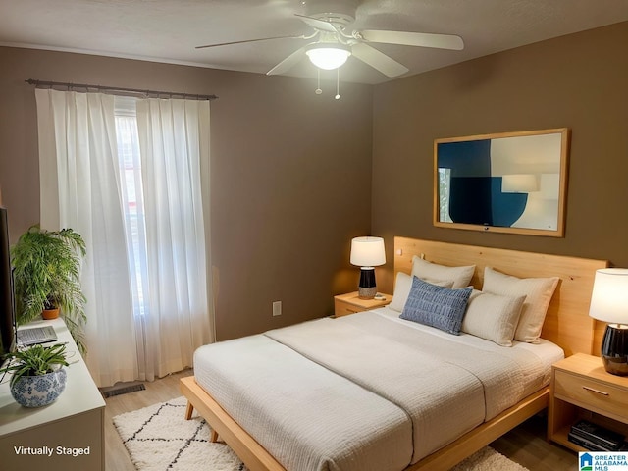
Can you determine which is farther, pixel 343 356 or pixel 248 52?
pixel 248 52

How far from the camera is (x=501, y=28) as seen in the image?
2895 millimetres

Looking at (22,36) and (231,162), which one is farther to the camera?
(231,162)

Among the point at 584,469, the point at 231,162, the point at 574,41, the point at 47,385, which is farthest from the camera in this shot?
the point at 231,162

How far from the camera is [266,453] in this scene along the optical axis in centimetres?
222

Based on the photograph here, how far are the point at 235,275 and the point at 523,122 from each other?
267 cm

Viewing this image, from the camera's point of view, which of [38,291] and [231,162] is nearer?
[38,291]

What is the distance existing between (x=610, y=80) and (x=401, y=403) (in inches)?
95.6

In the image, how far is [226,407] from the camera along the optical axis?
2.59 meters

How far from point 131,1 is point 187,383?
2.28 m

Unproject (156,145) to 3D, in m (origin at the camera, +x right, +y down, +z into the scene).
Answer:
(-1.23, -0.70, 3.57)

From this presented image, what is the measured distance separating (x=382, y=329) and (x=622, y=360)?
1.48 metres

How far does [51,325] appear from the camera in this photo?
9.77 ft

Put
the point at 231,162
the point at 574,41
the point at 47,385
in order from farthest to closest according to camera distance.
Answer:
the point at 231,162 → the point at 574,41 → the point at 47,385

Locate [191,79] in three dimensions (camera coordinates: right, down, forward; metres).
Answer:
(-1.00, -1.27, 3.73)

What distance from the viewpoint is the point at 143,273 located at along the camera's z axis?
3.63 meters

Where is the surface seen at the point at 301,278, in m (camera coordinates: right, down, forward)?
(-0.12, 0.42, 4.51)

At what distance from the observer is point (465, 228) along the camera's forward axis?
385cm

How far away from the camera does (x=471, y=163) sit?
377 cm

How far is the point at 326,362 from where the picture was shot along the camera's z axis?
2754 millimetres

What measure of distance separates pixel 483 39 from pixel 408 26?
690 mm

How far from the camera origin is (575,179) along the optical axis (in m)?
3.13

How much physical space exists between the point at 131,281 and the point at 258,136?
1642 millimetres
